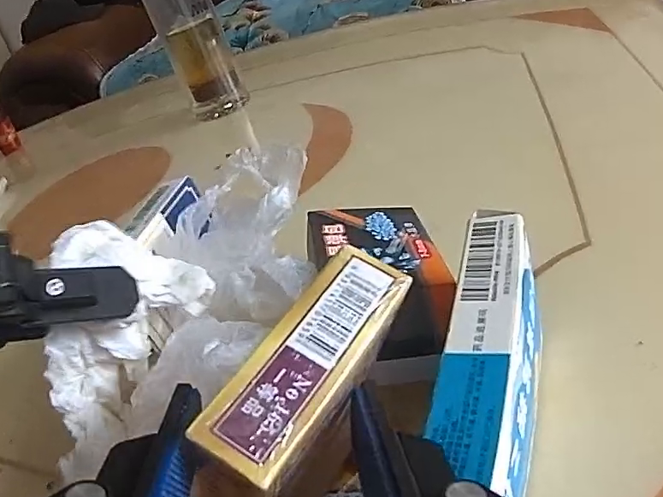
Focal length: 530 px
If the blue-and-white box at pixel (482, 420) slid sideways at a constant speed, which way, right or left, would get it out of the photo later?
left
If I pad the canvas so the blue-and-white box at pixel (482, 420) ends up centred, which side needs the extra padding, right or left?
right
